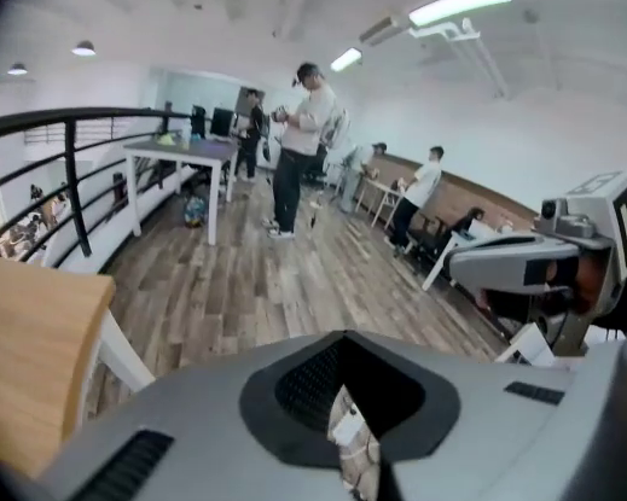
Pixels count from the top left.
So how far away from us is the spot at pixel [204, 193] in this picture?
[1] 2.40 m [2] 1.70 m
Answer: [1]
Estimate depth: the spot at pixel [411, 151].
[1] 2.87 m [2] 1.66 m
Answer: [1]
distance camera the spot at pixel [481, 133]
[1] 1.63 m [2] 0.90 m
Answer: [1]
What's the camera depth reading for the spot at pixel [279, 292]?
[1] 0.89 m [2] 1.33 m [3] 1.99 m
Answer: [2]
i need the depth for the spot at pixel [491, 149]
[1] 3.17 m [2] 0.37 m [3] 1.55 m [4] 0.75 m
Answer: [3]
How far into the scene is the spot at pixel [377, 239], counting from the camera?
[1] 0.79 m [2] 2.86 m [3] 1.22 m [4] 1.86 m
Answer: [2]
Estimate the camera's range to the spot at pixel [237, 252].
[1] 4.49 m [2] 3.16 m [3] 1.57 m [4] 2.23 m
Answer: [3]
